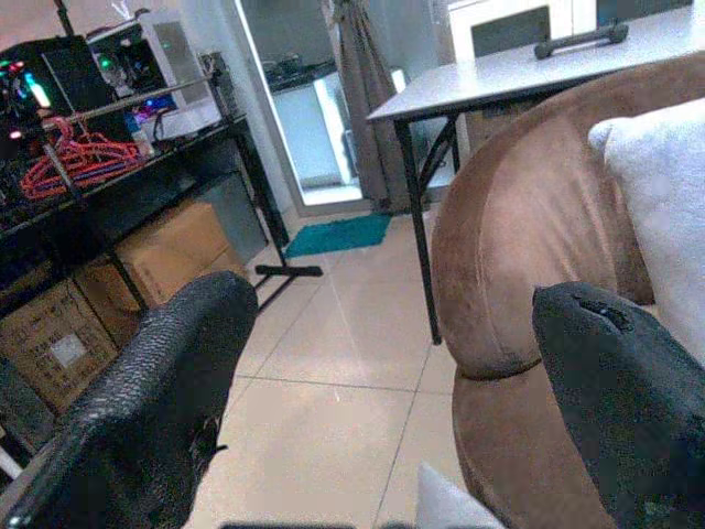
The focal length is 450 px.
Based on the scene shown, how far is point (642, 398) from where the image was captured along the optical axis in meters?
0.07

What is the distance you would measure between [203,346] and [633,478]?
0.07 metres

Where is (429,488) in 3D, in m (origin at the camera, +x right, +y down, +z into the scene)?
(0.096, 0.307, 0.616)

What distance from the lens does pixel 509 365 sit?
687 millimetres

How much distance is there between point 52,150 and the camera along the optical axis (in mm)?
1184

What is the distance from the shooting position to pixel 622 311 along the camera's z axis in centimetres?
7.7

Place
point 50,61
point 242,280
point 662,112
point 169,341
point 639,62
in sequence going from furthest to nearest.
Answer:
point 50,61
point 639,62
point 662,112
point 242,280
point 169,341

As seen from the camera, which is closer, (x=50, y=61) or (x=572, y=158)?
(x=572, y=158)

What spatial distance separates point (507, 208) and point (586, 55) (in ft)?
1.93

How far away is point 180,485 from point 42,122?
1.44m

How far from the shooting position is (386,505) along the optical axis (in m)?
0.98

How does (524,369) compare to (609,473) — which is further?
(524,369)

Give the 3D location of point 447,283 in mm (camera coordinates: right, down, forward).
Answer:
(131, 27, 662)

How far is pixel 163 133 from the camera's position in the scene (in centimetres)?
174.6

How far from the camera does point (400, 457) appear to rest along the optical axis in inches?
42.06

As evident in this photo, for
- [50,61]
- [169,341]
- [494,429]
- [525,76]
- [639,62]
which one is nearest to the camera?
[169,341]

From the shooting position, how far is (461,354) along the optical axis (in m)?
0.69

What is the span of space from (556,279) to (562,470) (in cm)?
29.1

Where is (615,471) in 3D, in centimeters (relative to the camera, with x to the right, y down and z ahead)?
(4.2, 3.4, 7.3)

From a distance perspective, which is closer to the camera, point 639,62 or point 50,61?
point 639,62

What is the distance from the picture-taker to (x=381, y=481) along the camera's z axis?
1.03 m

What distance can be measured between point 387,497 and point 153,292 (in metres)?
1.06

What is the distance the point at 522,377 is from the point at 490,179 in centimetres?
31.0
